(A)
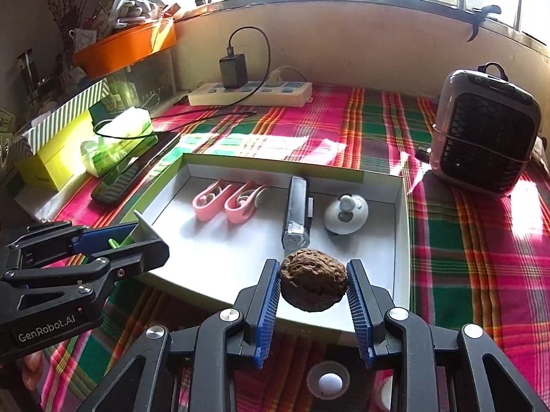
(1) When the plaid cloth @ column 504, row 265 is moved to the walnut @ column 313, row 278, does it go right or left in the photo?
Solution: left
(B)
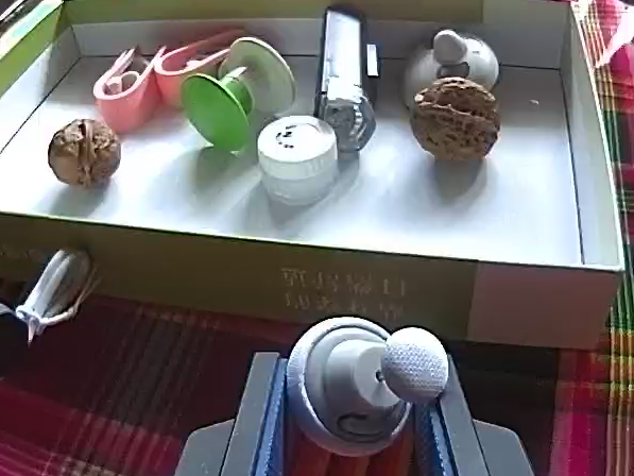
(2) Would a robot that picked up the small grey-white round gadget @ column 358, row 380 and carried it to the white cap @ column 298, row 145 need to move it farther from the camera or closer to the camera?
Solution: farther
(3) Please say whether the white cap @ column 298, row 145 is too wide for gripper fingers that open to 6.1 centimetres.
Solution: no
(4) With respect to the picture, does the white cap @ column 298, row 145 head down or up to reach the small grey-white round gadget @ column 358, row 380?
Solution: down
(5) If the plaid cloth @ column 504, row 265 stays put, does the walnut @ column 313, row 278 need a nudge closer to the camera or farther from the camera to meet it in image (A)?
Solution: farther
